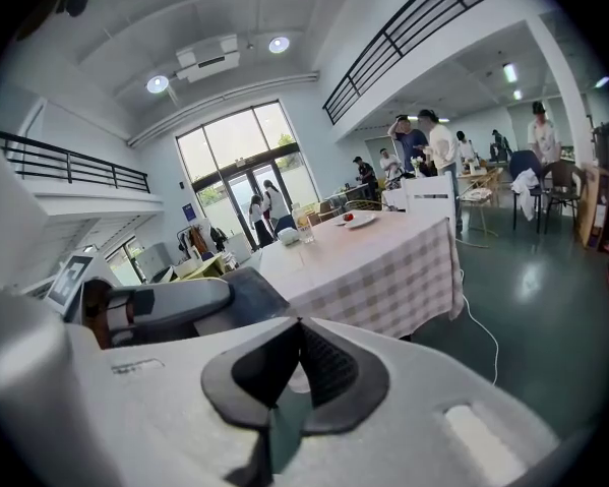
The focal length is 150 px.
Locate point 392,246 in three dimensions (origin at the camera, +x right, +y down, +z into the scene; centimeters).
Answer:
(24.2, 0.9, 38.9)

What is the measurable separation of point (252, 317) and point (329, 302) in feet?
0.937

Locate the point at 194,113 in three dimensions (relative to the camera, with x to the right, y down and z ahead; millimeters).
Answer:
(-3065, -3640, 2921)

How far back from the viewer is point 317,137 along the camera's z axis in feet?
13.596

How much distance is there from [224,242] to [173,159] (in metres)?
2.924

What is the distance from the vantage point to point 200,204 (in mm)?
3820

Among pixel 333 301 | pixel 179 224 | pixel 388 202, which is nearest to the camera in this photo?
pixel 333 301

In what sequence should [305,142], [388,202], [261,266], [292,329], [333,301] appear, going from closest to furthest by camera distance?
[292,329]
[333,301]
[261,266]
[388,202]
[305,142]

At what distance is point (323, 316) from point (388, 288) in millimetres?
202

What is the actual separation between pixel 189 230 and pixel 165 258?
1.159 m

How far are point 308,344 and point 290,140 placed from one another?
17.161 ft

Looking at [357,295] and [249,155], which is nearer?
[357,295]

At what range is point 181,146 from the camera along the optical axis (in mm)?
3362

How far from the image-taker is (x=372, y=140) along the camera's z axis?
450.6 cm

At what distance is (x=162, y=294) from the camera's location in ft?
0.280

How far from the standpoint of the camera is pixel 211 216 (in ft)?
13.003

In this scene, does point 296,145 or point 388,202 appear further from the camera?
point 296,145

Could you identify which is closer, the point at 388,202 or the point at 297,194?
the point at 388,202

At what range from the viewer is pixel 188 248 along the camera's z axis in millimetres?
3378

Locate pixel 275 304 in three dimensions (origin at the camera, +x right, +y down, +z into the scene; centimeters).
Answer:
(-2.5, 5.3, 12.6)

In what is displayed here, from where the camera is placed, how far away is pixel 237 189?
4075mm

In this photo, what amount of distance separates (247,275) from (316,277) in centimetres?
28.3

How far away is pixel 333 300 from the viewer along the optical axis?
369 mm
